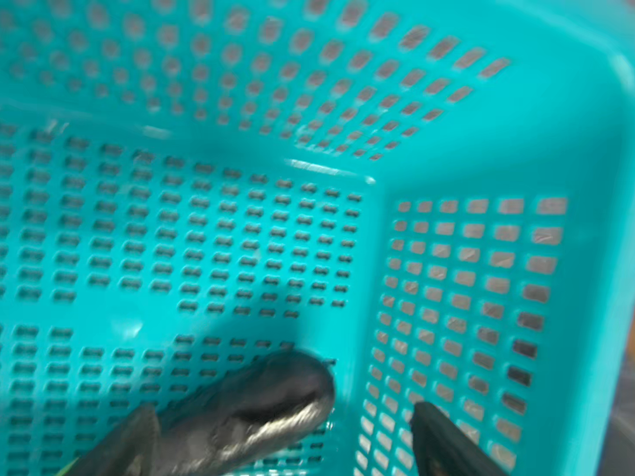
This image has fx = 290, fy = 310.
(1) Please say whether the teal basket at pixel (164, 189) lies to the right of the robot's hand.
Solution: No
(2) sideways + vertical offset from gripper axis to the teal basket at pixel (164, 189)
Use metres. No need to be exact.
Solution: left: 0.06; up: 0.05
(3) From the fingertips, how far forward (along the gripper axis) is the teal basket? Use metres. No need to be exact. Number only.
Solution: 0.09
